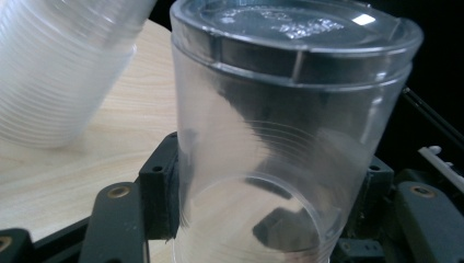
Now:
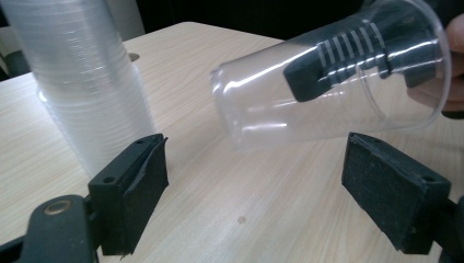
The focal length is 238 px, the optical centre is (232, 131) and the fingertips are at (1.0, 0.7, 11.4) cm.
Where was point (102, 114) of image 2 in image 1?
[67, 56]
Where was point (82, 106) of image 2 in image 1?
[55, 33]
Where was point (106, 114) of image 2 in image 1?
[72, 61]
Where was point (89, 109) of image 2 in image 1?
[59, 40]
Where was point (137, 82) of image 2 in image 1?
[125, 59]
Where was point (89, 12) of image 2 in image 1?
out of view
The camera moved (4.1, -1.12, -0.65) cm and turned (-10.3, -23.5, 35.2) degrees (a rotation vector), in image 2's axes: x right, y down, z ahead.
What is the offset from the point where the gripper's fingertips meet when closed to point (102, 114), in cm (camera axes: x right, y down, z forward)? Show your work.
Same point in image 1: (67, 56)
Lens distortion: small
Corrected for the turn = (67, 56) rotated by (10.3, 23.5, -35.2) degrees = (156, 96)
Disparity in x = 156 − 102 = 54 px
Pixels from centre = 156 − 232 = -76 px
Depth = (focal length × move right − pixels from centre × move ahead) / disparity = (238 × 4.1 − (-76) × (-0.65)) / 54 = (975.8 − 49.4) / 54 = 926.4 / 54 = 17.2 cm
Right of the camera = (x − centre x) × depth / focal length = (102 − 232) × 17.2 / 238 = -9.4 cm
Down from the camera = (y − centre y) × depth / focal length = (114 − 131) × 17.2 / 238 = -1.2 cm
Offset = (right, down, depth) − fingertips = (-9.4, -1.2, 17.2) − (1.0, 0.7, 11.4) = (-10.4, -1.9, 5.8) cm
Between the fingers? no
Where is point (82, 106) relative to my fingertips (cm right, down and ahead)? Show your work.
Same point in image 1: (55, 33)
Lens distortion: small
Corrected for the turn = (55, 33) rotated by (10.3, 23.5, -35.2) degrees = (138, 86)
Disparity in x = 138 − 82 = 56 px
Pixels from centre = 138 − 232 = -94 px
Depth = (focal length × move right − pixels from centre × move ahead) / disparity = (238 × 4.1 − (-94) × (-0.65)) / 56 = (975.8 − 61.1) / 56 = 914.7 / 56 = 16.3 cm
Right of the camera = (x − centre x) × depth / focal length = (82 − 232) × 16.3 / 238 = -10.3 cm
Down from the camera = (y − centre y) × depth / focal length = (106 − 131) × 16.3 / 238 = -1.7 cm
Offset = (right, down, depth) − fingertips = (-10.3, -1.7, 16.3) − (1.0, 0.7, 11.4) = (-11.3, -2.4, 4.9) cm
Between the fingers? no
